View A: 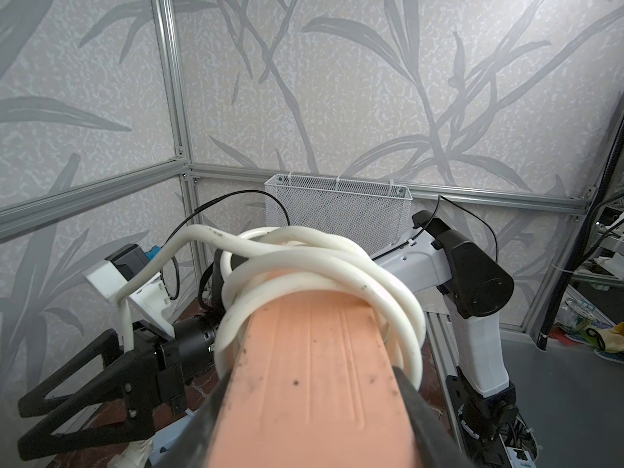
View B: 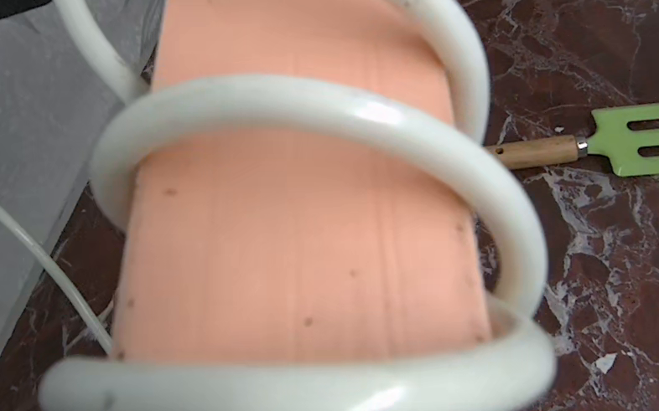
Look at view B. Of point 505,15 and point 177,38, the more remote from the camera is point 505,15.
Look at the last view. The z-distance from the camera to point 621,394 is 42.4 centimeters.
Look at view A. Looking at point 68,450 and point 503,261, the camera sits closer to point 68,450.
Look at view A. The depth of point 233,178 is 74.1 centimeters.
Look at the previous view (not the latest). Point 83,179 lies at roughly 50.2 centimeters from the camera.
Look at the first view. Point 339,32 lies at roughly 58.8 centimeters from the camera.
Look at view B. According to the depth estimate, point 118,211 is 8.0 centimeters from the camera.
